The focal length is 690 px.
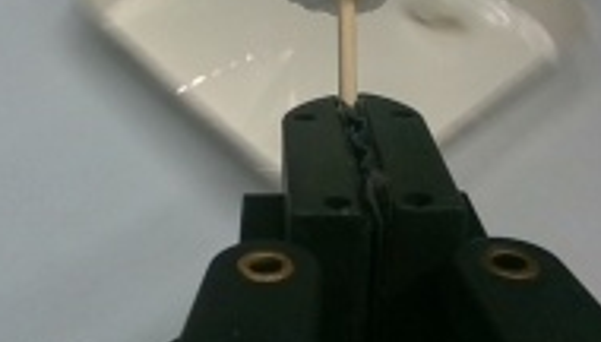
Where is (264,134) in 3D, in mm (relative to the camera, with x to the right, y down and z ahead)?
(-12, -12, 224)

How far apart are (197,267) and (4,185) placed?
67mm

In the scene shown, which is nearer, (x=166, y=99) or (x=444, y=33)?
(x=166, y=99)

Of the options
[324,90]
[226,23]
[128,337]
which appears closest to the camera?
[128,337]

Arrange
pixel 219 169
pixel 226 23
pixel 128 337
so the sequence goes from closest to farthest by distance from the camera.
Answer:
pixel 128 337, pixel 219 169, pixel 226 23

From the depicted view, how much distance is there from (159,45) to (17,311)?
11.1cm

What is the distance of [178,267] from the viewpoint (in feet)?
0.628

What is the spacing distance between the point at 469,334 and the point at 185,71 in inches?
7.39

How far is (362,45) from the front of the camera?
10.06 inches

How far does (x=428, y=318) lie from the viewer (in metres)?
0.082

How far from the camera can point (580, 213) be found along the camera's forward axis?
0.696ft

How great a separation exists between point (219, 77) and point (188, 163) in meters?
0.039

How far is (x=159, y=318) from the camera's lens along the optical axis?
0.181 m

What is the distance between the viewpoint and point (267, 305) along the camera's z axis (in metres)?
0.068

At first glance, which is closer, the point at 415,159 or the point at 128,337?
the point at 415,159

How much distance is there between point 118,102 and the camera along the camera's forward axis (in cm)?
23.3

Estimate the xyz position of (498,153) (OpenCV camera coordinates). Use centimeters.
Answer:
(6.5, -0.6, 22.6)

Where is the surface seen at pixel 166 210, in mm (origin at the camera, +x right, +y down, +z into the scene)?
(-40, 12, 204)

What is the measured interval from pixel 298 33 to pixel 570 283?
0.199 metres

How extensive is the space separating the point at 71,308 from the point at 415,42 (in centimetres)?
15.4

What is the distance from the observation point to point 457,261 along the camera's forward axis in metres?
0.076

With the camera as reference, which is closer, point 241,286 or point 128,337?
point 241,286

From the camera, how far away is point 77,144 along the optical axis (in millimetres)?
219
